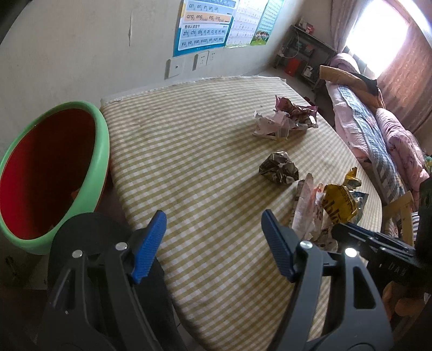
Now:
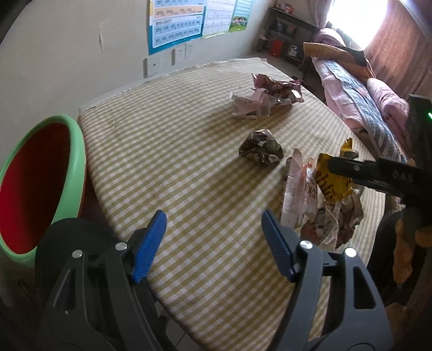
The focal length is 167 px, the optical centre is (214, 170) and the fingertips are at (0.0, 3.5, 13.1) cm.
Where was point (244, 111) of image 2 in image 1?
[266, 131]
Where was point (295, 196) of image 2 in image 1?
[303, 216]
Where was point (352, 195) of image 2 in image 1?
[354, 218]
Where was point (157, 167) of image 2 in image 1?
[182, 173]
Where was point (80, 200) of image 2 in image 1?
[99, 194]
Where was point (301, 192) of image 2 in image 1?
[309, 212]
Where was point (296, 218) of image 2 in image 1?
[302, 235]
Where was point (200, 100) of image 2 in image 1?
[225, 114]
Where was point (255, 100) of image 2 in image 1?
[277, 123]
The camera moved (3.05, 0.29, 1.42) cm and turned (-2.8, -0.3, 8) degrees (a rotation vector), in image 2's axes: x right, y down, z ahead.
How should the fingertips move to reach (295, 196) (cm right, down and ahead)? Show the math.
Match in image 1: (303, 216)
Lens distortion: too large to triangulate
Estimated depth ≈ 17.6 cm
Right of the camera ≈ 9.3 cm
Down from the camera ≈ 3.1 cm
From the fingertips = (right, down, depth) - fingertips = (9.3, 3.1, 17.6) - (0.0, 3.5, 13.1) = (9.3, -0.4, 4.5) cm
If I closed now, would that point be between the fingertips? no
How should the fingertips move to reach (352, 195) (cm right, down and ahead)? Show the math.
Match in image 1: (354, 218)
Lens distortion: too large to triangulate
Estimated depth ≈ 14.2 cm
Right of the camera ≈ 15.8 cm
Down from the camera ≈ 3.0 cm
From the fingertips = (right, down, depth) - fingertips = (15.8, 3.0, 14.2) - (0.0, 3.5, 13.1) = (15.8, -0.5, 1.1) cm
If I closed now, would that point be between the fingertips? no
